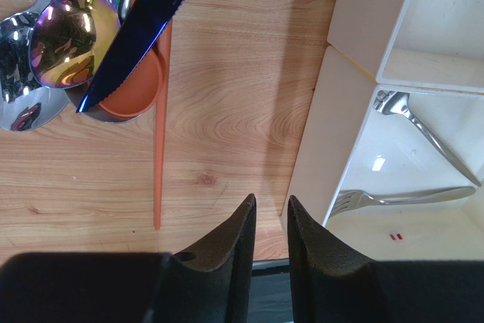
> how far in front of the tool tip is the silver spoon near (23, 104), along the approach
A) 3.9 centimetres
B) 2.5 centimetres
A
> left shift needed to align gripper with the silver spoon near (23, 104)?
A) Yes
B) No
A
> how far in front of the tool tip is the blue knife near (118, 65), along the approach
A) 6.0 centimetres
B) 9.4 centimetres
A
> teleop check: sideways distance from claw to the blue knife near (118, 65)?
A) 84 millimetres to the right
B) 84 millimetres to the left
B
